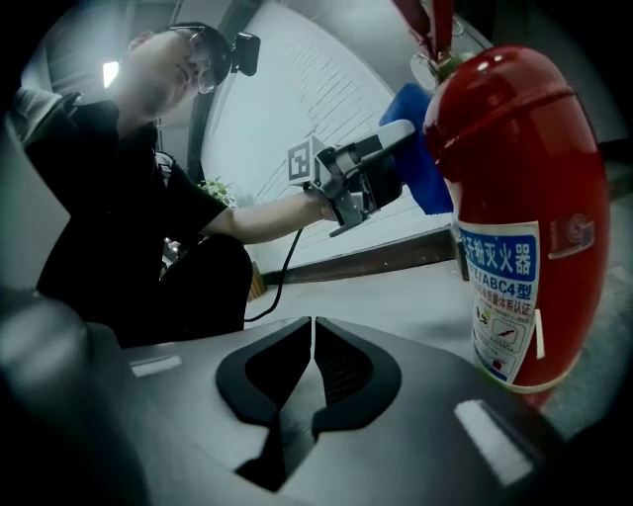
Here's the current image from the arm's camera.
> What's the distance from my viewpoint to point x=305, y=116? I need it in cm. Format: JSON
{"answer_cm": 80.8}
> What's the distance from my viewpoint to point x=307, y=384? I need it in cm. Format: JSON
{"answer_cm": 32.5}
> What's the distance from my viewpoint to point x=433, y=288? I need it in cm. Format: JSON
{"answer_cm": 46.9}
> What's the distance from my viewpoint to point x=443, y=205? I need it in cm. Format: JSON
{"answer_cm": 14.4}
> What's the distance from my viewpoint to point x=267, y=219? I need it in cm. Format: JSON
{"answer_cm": 28.0}
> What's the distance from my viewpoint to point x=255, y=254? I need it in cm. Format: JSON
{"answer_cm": 197.0}
